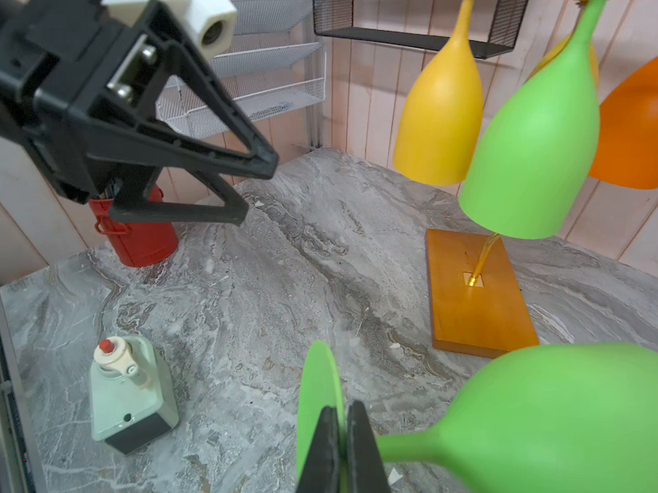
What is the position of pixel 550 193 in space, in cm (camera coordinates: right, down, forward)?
(16.3, -3.6, 21.7)

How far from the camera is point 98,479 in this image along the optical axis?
28.0cm

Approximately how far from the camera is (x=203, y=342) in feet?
1.263

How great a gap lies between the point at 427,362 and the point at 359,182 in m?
0.429

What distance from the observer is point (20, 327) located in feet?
1.339

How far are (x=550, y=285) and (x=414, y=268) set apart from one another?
200 millimetres

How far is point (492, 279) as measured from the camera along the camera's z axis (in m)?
0.427

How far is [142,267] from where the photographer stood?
1.609 ft

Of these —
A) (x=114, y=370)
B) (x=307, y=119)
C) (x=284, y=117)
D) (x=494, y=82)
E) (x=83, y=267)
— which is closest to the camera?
(x=114, y=370)

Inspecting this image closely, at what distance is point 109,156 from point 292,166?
0.632 meters

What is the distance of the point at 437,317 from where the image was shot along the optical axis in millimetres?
381

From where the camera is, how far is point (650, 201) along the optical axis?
1.465 feet

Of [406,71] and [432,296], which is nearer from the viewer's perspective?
[432,296]

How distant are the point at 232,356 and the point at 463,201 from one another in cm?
30.5

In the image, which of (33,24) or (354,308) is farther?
(354,308)

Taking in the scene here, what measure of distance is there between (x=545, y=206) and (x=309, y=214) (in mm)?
423

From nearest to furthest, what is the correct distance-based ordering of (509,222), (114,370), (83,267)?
1. (509,222)
2. (114,370)
3. (83,267)

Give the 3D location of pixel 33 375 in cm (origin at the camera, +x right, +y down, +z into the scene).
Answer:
(-34.4, 14.1, 35.9)

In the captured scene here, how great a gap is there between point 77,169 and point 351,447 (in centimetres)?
17.1

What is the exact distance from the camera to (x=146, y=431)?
28.2cm

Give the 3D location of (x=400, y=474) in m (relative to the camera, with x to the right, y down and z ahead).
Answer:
(0.066, 0.197, 0.274)

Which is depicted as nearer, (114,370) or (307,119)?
(114,370)

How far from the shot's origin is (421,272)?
18.46 inches
